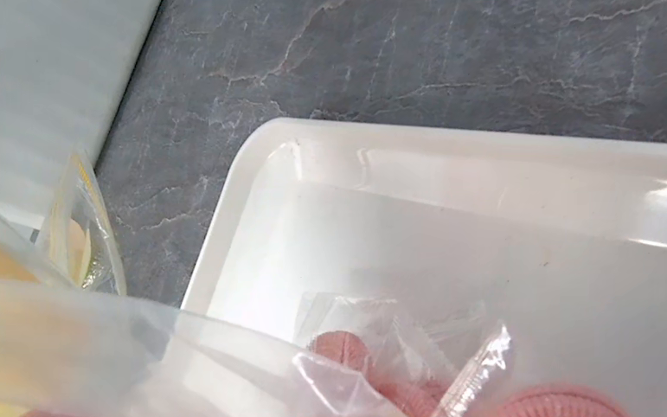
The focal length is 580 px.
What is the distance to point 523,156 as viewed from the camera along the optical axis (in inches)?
7.78

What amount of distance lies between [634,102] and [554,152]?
0.04 metres

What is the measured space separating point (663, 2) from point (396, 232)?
4.41 inches

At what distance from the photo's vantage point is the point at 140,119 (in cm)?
45.8

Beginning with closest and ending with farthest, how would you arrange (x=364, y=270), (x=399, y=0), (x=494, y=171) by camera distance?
(x=494, y=171) < (x=364, y=270) < (x=399, y=0)

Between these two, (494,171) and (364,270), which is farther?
(364,270)

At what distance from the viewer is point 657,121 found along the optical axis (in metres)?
0.19

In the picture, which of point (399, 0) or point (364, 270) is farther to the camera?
point (399, 0)

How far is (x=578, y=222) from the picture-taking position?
190mm

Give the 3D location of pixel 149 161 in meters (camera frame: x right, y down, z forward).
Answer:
(-0.136, -0.030, 0.428)

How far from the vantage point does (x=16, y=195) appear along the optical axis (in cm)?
44.7

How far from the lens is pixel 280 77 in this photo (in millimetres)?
346

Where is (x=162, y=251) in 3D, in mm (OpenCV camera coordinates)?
(-112, 27, 372)

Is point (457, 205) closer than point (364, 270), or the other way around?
point (457, 205)

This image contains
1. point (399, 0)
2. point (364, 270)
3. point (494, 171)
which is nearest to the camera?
point (494, 171)

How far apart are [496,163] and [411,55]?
0.09 metres

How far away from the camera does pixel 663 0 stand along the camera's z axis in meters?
0.21

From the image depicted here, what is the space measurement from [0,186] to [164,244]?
163 mm

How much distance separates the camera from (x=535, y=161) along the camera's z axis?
0.20 m

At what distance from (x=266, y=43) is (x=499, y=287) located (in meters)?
0.23

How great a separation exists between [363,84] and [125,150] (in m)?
0.24

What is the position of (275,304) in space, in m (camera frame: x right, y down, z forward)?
(-0.029, 0.044, 0.275)

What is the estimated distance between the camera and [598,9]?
0.22 m
